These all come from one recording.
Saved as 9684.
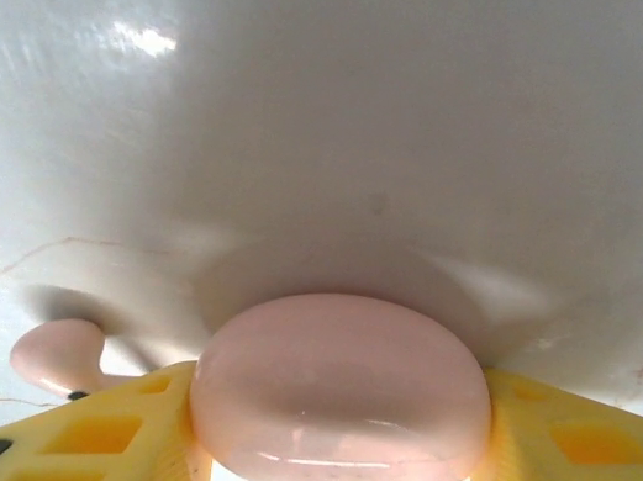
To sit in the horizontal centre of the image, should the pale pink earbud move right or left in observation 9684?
right
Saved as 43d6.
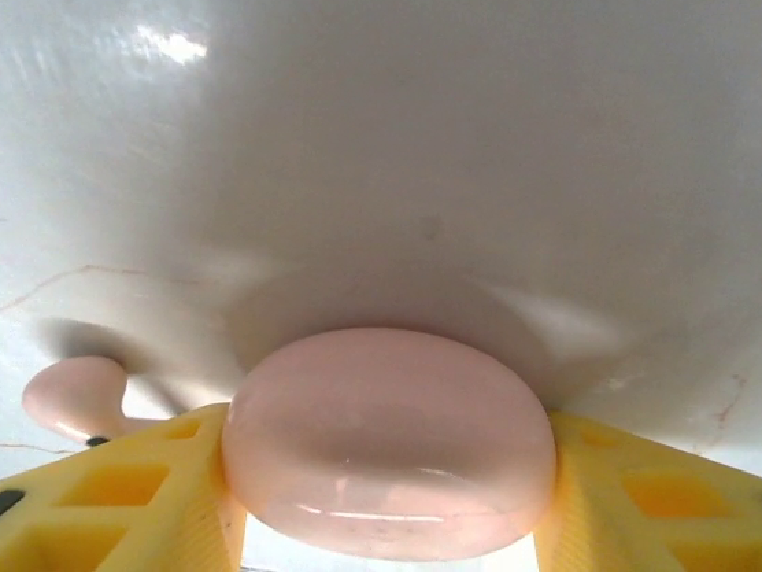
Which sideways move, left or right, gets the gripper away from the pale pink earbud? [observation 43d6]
right
